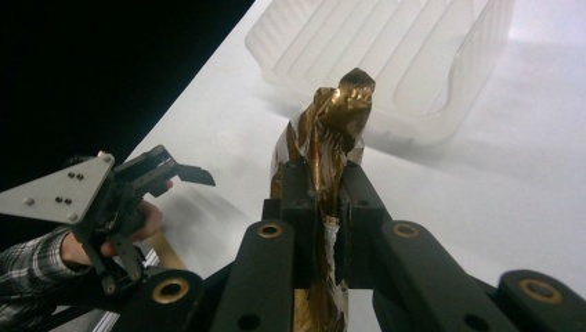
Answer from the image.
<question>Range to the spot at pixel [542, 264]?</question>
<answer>The depth is 0.189 metres.</answer>
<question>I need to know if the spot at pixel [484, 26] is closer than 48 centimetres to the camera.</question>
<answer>Yes.</answer>
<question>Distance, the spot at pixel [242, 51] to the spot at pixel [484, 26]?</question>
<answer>Best guess: 0.389 metres.</answer>
